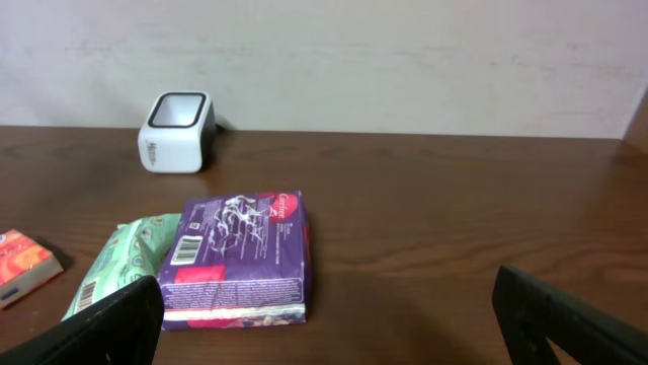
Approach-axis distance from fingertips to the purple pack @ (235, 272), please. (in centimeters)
12.4 cm

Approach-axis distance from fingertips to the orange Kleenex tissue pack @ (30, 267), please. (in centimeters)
15.4 cm

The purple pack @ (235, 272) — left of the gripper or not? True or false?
true

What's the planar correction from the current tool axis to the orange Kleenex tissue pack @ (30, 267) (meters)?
left: 0.254 m and down: 0.115 m

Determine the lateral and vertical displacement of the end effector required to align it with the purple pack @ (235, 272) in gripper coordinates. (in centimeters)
left: 6.5 cm and down: 9.3 cm

